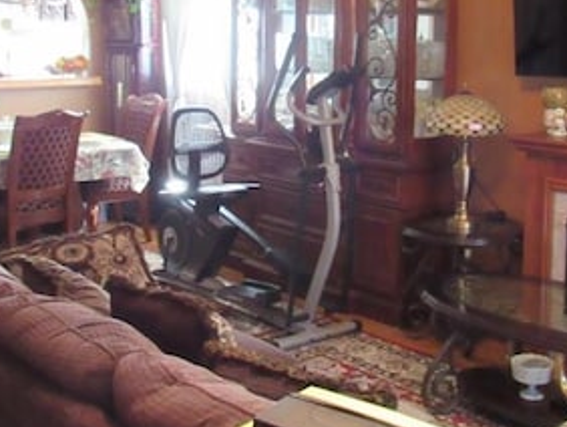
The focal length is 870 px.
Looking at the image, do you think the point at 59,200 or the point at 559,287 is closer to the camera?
the point at 559,287

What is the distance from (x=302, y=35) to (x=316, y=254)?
1.26m

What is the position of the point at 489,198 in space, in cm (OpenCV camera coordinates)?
(108, -8, 453)

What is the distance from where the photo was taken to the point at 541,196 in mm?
3899

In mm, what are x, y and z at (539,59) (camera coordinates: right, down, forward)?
(1215, -727, 4002)

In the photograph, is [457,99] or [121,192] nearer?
[457,99]

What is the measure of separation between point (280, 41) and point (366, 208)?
119 cm

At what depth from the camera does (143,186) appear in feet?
19.3

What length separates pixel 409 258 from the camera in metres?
4.55

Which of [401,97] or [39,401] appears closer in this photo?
[39,401]

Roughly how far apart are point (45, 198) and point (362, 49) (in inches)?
85.6

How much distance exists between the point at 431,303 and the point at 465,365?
0.75 m

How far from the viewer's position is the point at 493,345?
4.30 meters

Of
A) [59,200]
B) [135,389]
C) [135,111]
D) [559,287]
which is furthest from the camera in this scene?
[135,111]

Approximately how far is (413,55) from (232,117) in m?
1.53

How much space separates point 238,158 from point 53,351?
3.65 metres

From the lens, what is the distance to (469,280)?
3688mm

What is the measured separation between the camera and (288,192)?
5141mm

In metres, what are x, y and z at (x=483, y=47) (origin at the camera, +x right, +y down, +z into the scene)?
(1.05, -0.87, 4.43)

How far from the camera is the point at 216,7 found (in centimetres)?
631

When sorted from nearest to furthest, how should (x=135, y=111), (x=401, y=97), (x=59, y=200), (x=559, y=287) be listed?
1. (x=559, y=287)
2. (x=401, y=97)
3. (x=59, y=200)
4. (x=135, y=111)

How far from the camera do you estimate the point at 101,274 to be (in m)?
3.05

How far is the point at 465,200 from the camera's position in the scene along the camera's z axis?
4.19m
